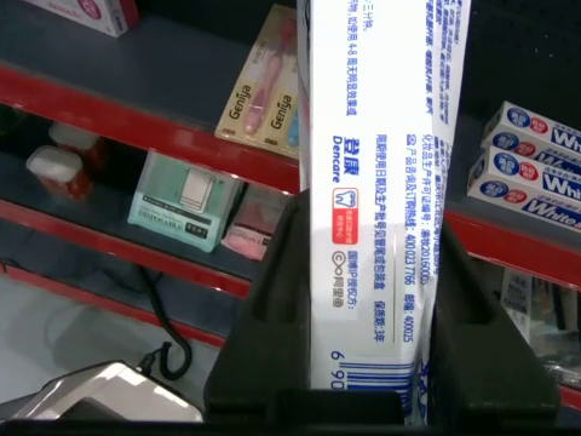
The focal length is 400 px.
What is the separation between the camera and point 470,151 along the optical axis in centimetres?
42.7

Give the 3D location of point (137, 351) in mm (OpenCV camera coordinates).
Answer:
(-429, 376, 1138)

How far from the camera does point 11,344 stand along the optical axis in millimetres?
1151

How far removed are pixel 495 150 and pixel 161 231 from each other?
626 millimetres

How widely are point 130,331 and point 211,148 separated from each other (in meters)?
0.925

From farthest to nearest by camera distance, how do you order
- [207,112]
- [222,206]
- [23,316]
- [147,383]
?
[23,316] → [147,383] → [222,206] → [207,112]

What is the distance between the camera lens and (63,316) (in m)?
1.181

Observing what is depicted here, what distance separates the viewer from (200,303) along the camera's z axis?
1150 millimetres

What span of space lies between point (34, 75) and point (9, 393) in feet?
3.366

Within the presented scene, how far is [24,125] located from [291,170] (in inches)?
30.14

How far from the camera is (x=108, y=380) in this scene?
0.947 metres

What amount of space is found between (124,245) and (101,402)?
396mm

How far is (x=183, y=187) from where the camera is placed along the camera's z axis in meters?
0.772

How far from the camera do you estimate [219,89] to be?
440mm

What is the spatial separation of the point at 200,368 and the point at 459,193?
98.5cm

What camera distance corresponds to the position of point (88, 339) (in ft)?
3.786

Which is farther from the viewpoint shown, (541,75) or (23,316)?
(23,316)

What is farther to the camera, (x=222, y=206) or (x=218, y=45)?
(x=222, y=206)

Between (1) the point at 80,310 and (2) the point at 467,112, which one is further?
(1) the point at 80,310

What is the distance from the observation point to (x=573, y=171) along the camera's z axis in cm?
39.7

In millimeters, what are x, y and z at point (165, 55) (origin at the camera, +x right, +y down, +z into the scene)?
(-143, -185, 461)

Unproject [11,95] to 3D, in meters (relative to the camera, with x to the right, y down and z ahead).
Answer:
(-0.299, -0.132, 0.447)

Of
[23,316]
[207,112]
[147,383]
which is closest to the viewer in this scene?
[207,112]
